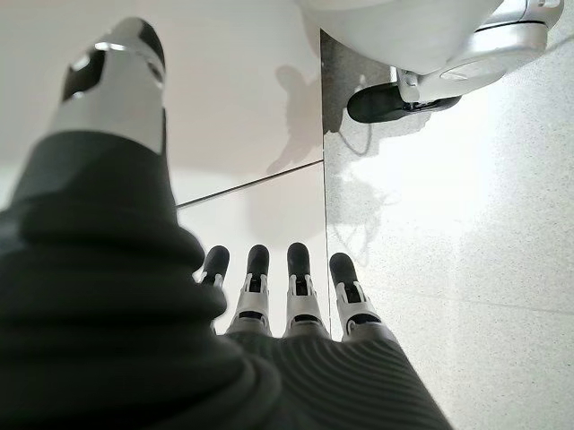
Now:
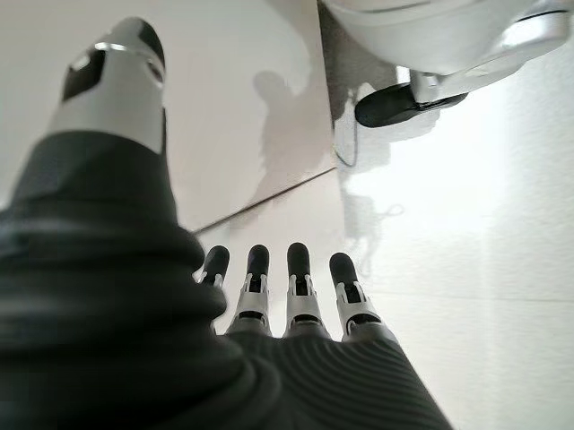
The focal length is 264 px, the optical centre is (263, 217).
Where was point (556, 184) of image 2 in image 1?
[532, 197]
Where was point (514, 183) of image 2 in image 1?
[492, 191]
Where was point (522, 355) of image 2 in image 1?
[479, 354]
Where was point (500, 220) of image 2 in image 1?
[474, 226]
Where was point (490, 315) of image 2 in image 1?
[453, 315]
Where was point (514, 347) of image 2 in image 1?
[472, 346]
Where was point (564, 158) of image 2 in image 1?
[544, 171]
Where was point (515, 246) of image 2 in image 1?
[485, 252]
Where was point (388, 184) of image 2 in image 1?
[373, 180]
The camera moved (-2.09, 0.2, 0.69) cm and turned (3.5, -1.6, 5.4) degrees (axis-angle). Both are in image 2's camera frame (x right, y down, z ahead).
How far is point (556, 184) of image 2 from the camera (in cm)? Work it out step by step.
In image 1: (532, 197)
Lens distortion: too large to triangulate
Depth by eye ~ 44.8 cm
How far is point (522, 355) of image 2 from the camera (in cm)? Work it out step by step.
In image 1: (479, 354)
Lens distortion: too large to triangulate
Depth by eye ~ 50.7 cm
